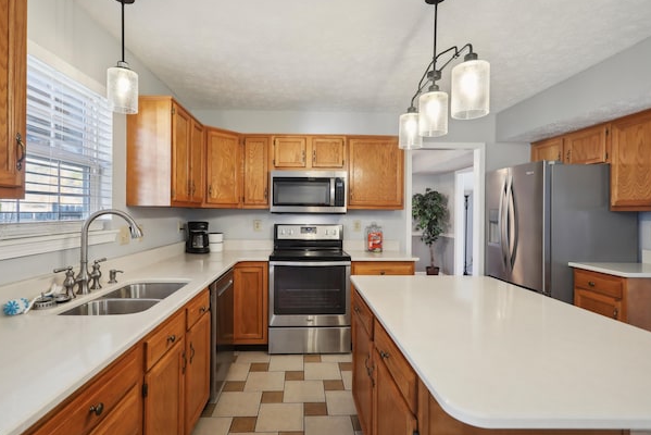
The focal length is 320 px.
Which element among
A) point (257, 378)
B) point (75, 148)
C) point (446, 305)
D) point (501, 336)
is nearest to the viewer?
point (501, 336)

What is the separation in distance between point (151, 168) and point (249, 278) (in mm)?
1308

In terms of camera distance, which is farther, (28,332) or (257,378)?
(257,378)

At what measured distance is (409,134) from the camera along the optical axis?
1827 mm

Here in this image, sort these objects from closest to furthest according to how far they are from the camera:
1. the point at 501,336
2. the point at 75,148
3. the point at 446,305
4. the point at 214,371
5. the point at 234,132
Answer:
the point at 501,336 < the point at 446,305 < the point at 75,148 < the point at 214,371 < the point at 234,132

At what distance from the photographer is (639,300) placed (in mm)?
2368

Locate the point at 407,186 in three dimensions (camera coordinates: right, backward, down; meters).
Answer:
(0.89, -3.58, -0.34)

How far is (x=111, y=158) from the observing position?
2026mm

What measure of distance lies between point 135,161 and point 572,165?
11.5 feet

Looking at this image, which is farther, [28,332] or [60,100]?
[60,100]

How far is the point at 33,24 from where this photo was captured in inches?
56.4

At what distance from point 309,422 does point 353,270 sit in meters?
1.38

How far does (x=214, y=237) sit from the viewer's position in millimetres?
3238

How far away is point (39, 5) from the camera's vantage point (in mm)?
1474

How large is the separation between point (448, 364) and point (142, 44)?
258cm

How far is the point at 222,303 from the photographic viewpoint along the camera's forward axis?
236 cm

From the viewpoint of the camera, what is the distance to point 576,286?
2.78 metres

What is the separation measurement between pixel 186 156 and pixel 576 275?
3368 millimetres

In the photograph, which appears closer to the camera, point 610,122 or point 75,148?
point 75,148

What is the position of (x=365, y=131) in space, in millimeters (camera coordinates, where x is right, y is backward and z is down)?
(442, -3617, -968)

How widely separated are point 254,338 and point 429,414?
2379 mm

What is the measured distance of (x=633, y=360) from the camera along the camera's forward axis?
902 millimetres

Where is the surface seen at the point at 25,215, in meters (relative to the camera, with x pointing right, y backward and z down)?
(-1.39, -1.45, -0.01)
